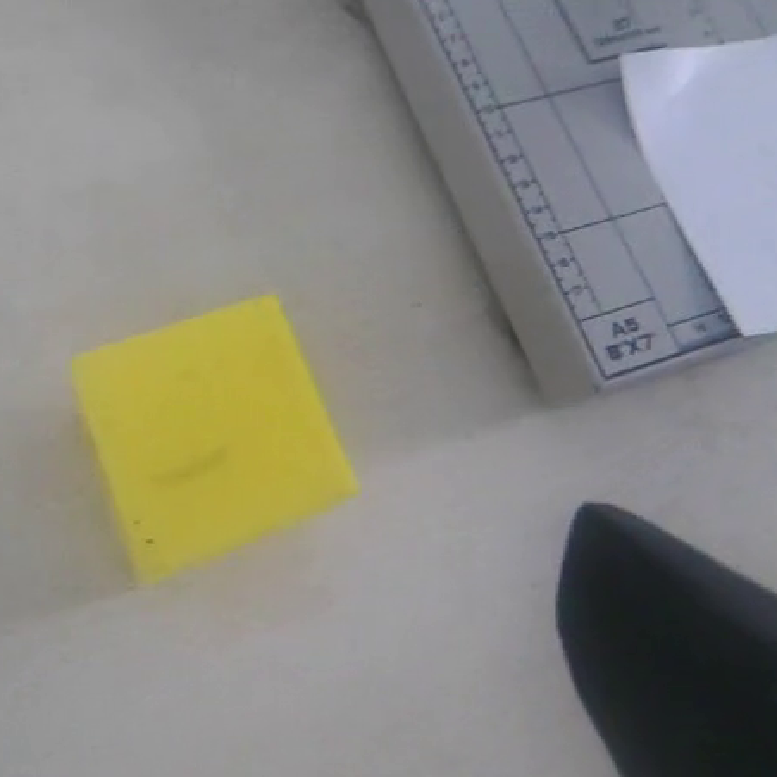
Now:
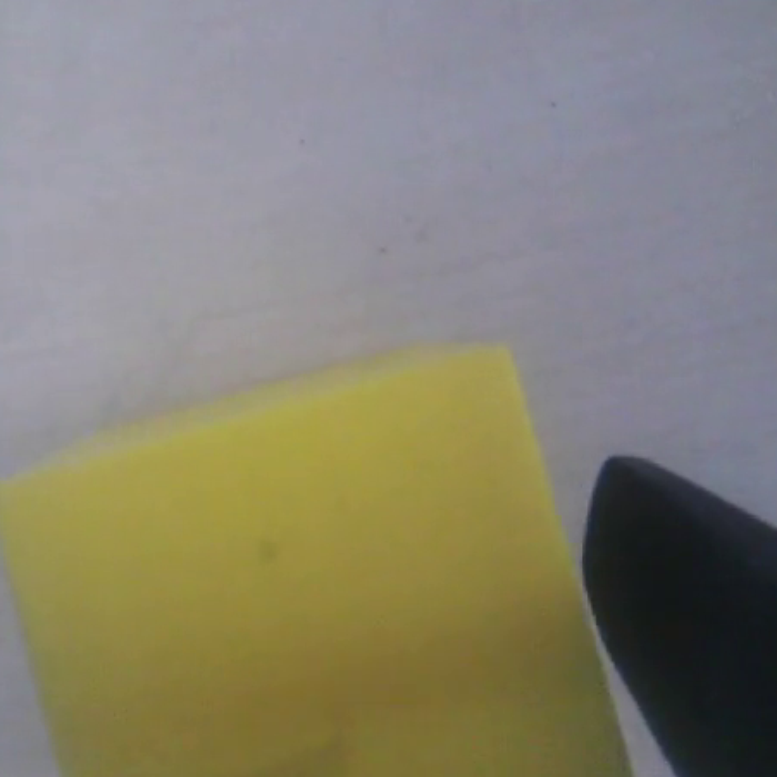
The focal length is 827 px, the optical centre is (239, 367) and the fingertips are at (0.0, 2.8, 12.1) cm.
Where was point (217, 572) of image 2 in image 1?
[166, 385]
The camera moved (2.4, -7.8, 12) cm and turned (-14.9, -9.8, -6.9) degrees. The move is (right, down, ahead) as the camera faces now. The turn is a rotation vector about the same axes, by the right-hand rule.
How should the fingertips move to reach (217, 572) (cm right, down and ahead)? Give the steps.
Same point in image 1: (166, 385)
Lens distortion: small
Corrected for the turn = (166, 385) rotated by (14.9, 9.8, 6.9) degrees = (320, 166)
Shift in y = 166 - 572 = -406 px
Pixels from centre = 166 - 367 = -201 px
Depth = (focal length * move down - pixels from centre * move ahead) / shift = (827 * (-7.8) - (-201) * 12) / (-406) = (-6450.6 - (-2412)) / (-406) = -4038.6 / (-406) = 9.9 cm
Right of the camera = (x - centre x) * depth / focal length = (217 - 239) * 9.9 / 827 = -0.3 cm
Down from the camera = (y - centre y) * depth / focal length = (572 - 367) * 9.9 / 827 = 2.5 cm
From the fingertips = (right, down, depth) - fingertips = (-0.3, 2.5, 9.9) - (0.0, 2.8, 12.1) = (-0.3, -0.3, -2.2) cm
Is that point where the fingertips would close? maybe
